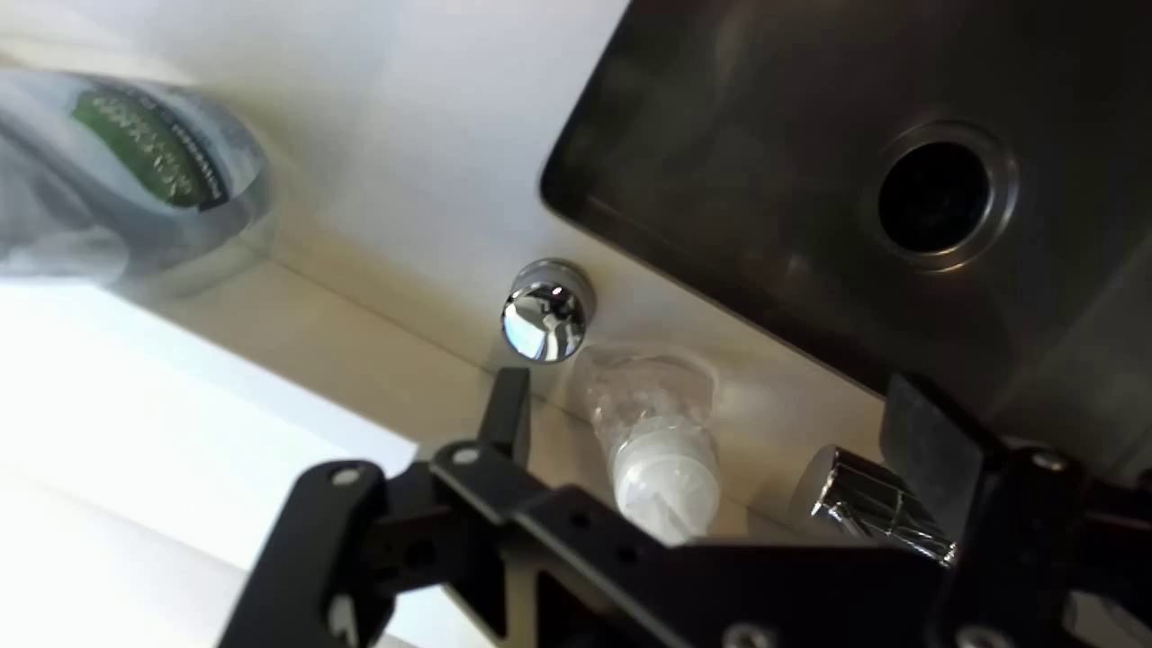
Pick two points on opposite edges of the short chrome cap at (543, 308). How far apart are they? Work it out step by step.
Real size ≈ 4.0 cm
Endpoints: (508, 296), (588, 325)
Size in the image = √((588 − 508)² + (325 − 296)²) = 85 px
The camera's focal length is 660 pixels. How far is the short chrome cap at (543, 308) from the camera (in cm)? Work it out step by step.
Depth = focal length × real size / size in the image = 660 × 4.0 / 85 = 31.1 cm
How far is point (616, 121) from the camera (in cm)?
49.5
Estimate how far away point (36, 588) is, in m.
0.543
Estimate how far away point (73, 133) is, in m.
0.224
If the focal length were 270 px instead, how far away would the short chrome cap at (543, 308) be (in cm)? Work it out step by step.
Depth = focal length × real size / size in the image = 270 × 4.0 / 85 = 12.7 cm
